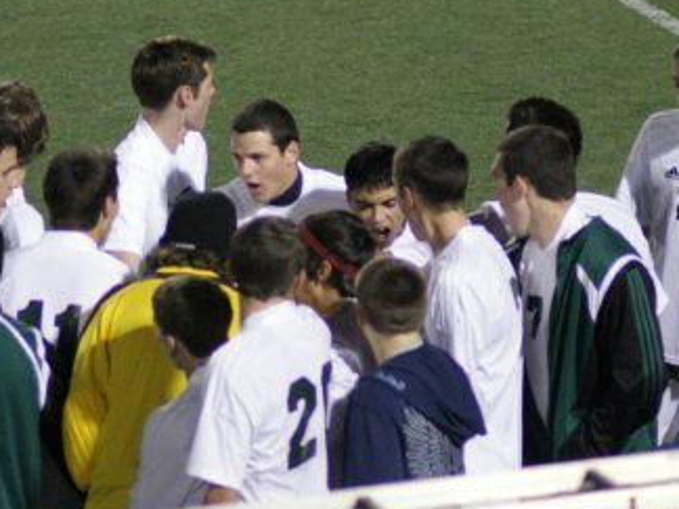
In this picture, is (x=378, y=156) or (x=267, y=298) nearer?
(x=267, y=298)

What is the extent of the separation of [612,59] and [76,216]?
11.7 meters

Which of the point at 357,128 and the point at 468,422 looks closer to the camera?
the point at 468,422

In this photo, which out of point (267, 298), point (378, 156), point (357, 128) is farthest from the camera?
point (357, 128)

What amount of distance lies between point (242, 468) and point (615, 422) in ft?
6.43

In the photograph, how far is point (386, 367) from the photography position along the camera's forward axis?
1302cm

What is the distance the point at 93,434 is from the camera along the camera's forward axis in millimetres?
13650

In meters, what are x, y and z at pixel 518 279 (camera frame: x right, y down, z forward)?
(0.46, 0.06, 14.76)

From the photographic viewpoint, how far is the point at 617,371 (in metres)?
14.3

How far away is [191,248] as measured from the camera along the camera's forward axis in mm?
14006

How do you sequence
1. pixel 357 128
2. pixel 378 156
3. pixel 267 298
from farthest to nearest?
pixel 357 128
pixel 378 156
pixel 267 298

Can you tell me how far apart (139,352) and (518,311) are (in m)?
1.06

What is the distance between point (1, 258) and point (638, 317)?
1863mm

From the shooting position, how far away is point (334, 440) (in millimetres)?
13437

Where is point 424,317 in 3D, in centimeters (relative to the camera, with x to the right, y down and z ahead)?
(20, 15, 1344)

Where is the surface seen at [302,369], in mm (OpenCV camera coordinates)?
(-82, 259, 12879)

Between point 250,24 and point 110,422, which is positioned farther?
point 250,24

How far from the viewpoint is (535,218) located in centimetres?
1458

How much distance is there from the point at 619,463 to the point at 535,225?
527cm

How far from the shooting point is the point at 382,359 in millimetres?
13139

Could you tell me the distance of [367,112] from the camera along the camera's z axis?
24.9 m

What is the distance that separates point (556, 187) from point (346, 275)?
775 mm

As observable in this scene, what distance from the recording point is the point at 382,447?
1289cm
